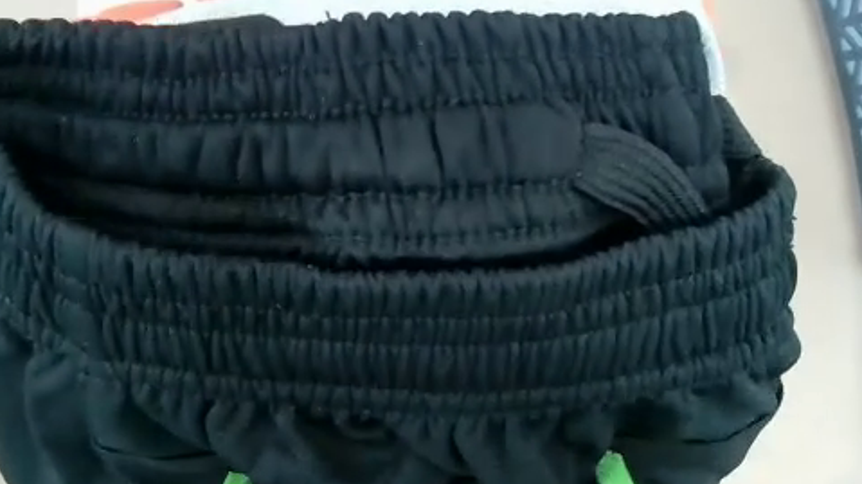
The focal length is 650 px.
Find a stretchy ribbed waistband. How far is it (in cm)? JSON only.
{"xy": [396, 132], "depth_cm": 9.0}
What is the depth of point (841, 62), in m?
0.267
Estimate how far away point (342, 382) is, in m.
0.101
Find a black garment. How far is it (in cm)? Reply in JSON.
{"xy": [400, 267], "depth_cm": 9.5}
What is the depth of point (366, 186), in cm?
9.2
